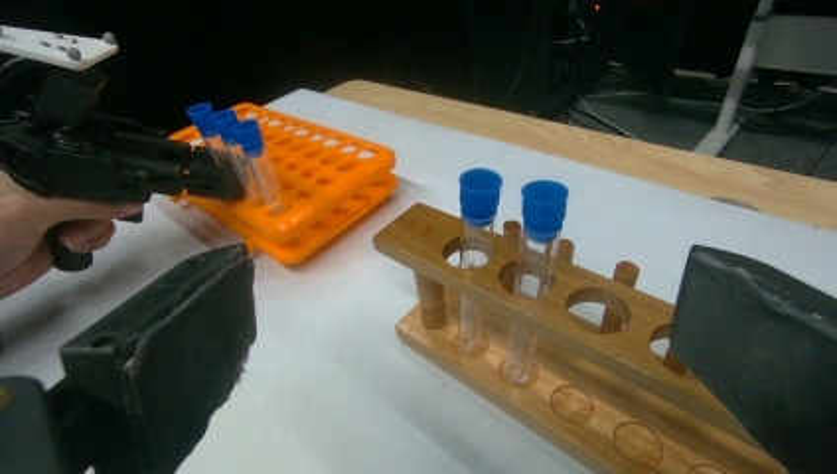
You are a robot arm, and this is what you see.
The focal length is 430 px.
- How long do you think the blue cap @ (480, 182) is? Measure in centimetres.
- 2.2 cm
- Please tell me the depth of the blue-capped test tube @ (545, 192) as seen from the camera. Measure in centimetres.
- 15.3 cm
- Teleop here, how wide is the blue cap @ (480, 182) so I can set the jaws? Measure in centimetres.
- 1.4 cm
